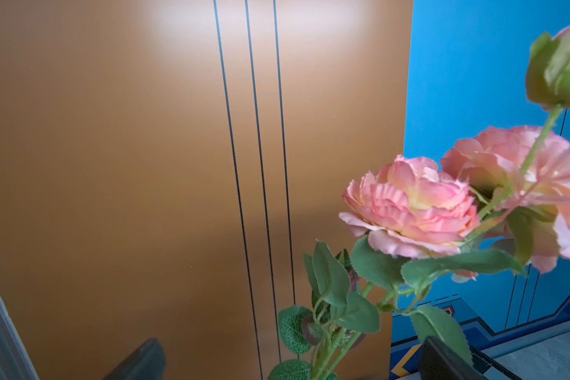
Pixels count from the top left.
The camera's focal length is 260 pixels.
| camera range to the pink flower at (415, 209) | 0.122m |
| the pink flower at (415, 209) lateral position vs fingertips | right: 0.056m |
| up/down move to align with the pink flower at (415, 209) (tool frame) | up: 0.030m |
